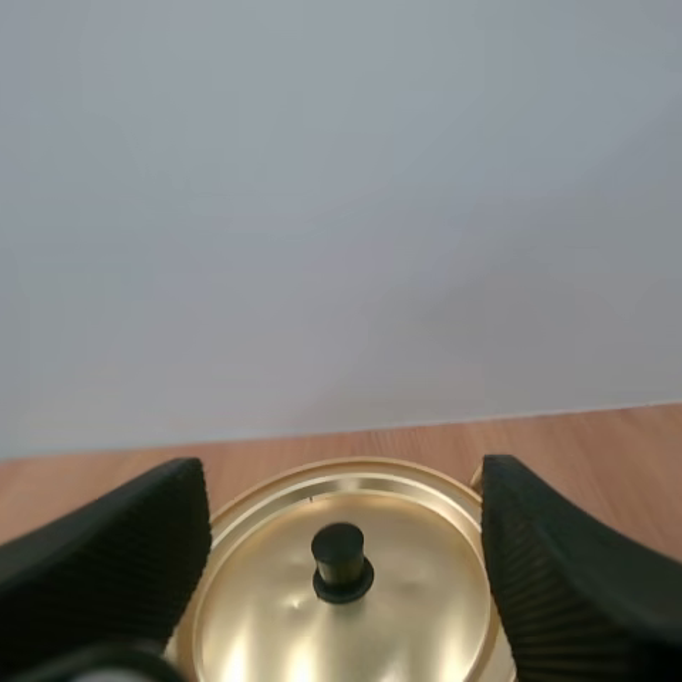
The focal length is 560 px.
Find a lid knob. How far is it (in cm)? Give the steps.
Position in the image: (344, 574)
Opposite edges: (340, 523), (344, 602)
Span in the image = √((344 − 340)² + (602 − 523)²) = 79 px
Actual span ≈ 3.1 cm
Depth = focal length × actual span ÷ span in the image = 560 × 3.1 ÷ 79 = 22.0 cm
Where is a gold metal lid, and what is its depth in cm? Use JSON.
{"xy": [256, 624], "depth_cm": 22.2}
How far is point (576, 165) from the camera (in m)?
0.36
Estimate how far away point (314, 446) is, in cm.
44.3
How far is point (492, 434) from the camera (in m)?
0.44
